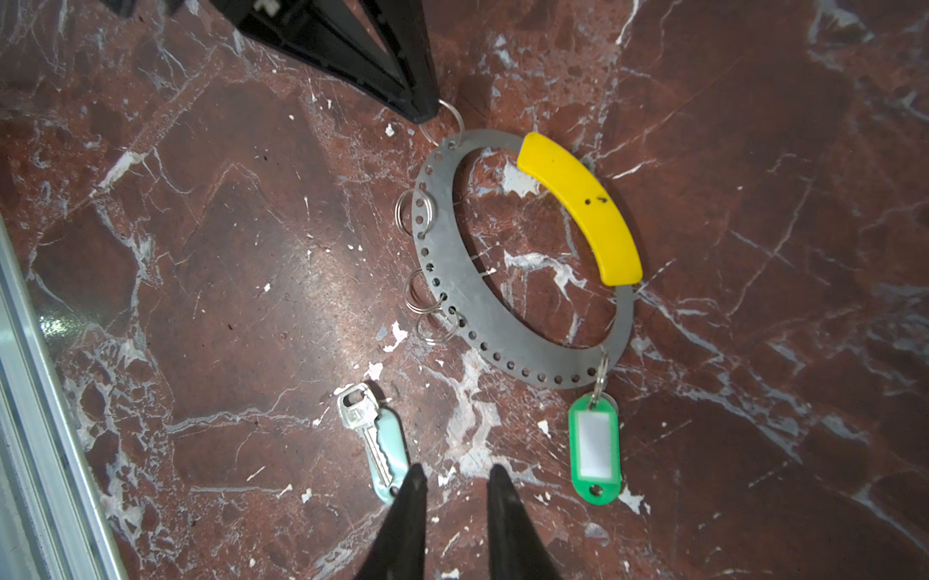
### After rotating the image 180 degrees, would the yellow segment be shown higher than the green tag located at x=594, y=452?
no

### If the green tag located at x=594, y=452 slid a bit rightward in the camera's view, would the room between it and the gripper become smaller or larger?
larger

